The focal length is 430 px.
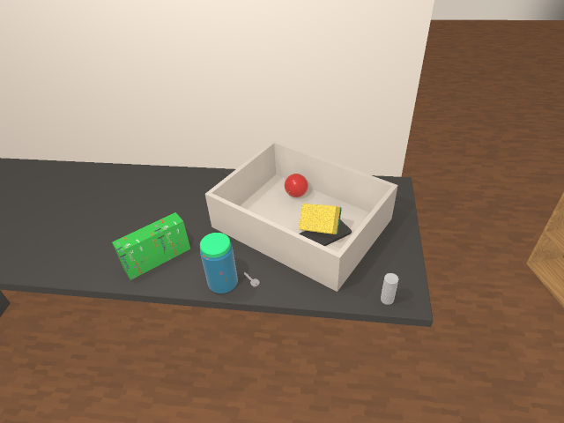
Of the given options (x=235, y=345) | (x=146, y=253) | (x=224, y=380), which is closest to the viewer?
(x=146, y=253)

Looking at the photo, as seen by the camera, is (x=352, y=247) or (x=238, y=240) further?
(x=238, y=240)

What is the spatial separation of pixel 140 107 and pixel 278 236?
0.838 meters

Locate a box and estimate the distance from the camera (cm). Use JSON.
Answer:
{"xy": [152, 245], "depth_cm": 104.5}

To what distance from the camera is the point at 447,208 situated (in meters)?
2.569

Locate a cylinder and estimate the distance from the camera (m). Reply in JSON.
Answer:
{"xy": [389, 288], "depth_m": 0.943}

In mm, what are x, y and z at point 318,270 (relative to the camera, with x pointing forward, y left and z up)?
(1010, -86, -140)

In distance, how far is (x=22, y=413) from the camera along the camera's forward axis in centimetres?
175.4

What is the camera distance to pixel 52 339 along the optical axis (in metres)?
2.005

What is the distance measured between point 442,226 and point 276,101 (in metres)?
1.449

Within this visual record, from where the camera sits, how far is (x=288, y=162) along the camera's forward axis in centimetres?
128.9

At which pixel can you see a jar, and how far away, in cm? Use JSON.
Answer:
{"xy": [218, 263], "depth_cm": 94.4}

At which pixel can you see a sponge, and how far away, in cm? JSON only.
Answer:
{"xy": [320, 218], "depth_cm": 110.2}

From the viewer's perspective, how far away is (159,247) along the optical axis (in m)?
1.062

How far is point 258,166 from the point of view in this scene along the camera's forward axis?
1254 millimetres

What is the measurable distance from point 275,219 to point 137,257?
1.249ft

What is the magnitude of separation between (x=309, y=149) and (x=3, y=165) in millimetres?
1056

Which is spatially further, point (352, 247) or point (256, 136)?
point (256, 136)

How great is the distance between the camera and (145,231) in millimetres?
1042

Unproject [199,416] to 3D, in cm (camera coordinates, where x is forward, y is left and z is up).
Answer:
(171.9, 33.0, -82.1)

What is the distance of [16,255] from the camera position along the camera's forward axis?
3.748 ft
